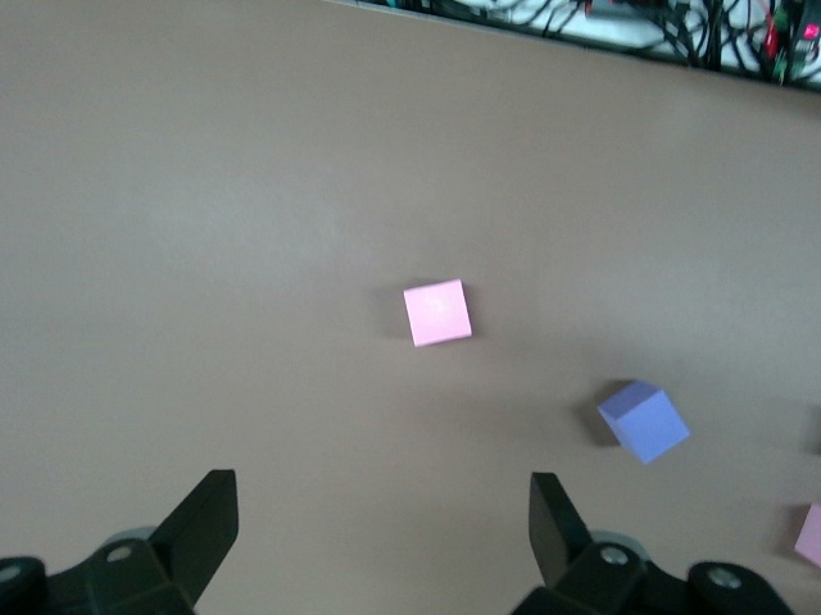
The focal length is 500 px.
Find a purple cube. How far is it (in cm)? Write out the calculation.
Position in the image: (643, 417)
Edge pixels: (623, 388), (665, 451)
Size in the image = √((665 − 623)² + (451 − 388)²) = 76 px
Physical size ≈ 8.2 cm
Distance from the camera = focal length × physical size / size in the image = 500 × 8.2 / 76 = 53.9 cm
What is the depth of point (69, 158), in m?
0.59
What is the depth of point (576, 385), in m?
0.60
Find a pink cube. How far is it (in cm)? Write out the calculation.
Position in the image: (438, 308)
Edge pixels: (431, 284), (443, 341)
Size in the image = √((443 − 431)² + (341 − 284)²) = 58 px
Physical size ≈ 6.2 cm
Distance from the camera = focal length × physical size / size in the image = 500 × 6.2 / 58 = 53.4 cm
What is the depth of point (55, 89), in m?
0.58
